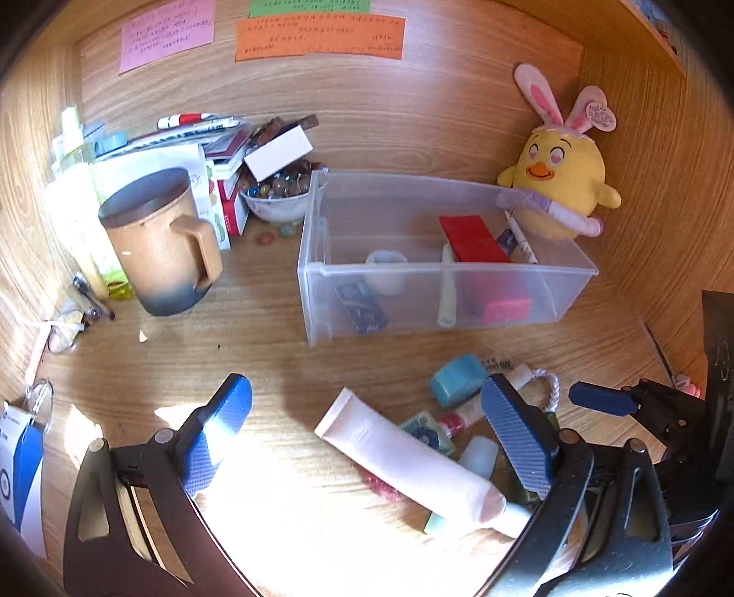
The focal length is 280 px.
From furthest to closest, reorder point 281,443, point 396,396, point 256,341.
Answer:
point 256,341, point 396,396, point 281,443

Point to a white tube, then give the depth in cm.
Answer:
(413, 464), 13.4 cm

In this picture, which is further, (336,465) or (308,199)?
(308,199)

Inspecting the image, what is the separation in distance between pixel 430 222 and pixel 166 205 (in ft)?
0.905

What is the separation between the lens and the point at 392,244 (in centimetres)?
31.6

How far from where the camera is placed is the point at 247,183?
0.285 meters

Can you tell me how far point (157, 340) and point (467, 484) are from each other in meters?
0.266

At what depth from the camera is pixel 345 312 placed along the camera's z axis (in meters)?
0.196

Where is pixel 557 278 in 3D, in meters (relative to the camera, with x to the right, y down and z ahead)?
(0.157, -0.016, 0.194)

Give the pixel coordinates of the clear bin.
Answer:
[441, 298]

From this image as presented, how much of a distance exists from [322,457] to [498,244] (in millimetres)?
256

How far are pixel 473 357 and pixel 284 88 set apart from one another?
0.364m

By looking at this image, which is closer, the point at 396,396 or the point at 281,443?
the point at 281,443

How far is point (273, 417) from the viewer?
0.562ft

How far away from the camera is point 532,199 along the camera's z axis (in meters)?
0.301

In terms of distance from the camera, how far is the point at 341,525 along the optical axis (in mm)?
125

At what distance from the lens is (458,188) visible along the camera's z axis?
0.296 metres

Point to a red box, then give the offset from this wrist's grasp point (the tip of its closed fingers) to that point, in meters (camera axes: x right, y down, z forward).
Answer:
(473,238), offset (0.112, -0.097, 0.148)

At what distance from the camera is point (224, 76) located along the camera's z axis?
238mm

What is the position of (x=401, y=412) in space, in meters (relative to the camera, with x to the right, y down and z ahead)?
(0.023, 0.079, 0.181)
